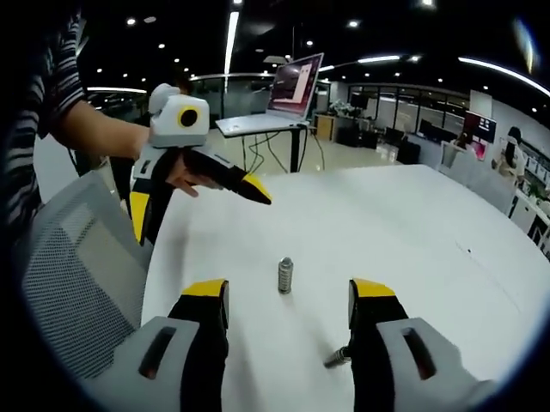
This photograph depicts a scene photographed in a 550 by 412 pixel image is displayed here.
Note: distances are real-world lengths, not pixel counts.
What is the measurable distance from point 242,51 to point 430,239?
576.5cm

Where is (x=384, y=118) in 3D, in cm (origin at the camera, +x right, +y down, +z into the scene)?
(300.9, -249.3, 431.4)

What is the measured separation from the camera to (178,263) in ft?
0.766

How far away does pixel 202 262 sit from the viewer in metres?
0.243

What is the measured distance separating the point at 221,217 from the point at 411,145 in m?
4.903

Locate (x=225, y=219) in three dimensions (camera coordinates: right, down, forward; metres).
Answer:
(-0.110, 0.032, 0.342)

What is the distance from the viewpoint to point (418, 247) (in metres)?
0.267

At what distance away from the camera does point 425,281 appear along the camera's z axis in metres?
0.199

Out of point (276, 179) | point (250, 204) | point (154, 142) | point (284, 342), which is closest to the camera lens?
point (284, 342)

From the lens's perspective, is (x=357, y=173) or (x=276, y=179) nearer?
(x=276, y=179)

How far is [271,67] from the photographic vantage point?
4402 millimetres

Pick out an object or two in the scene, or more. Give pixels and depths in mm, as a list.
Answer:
- sprung pin (285, 275): 190 mm

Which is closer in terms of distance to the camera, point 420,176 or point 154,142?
point 154,142

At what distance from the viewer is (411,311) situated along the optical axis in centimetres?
16.2

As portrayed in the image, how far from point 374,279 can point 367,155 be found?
179.12 inches

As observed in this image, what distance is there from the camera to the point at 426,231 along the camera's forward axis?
1.012 ft

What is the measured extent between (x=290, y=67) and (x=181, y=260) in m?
0.746

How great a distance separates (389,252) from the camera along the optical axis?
26.3 cm
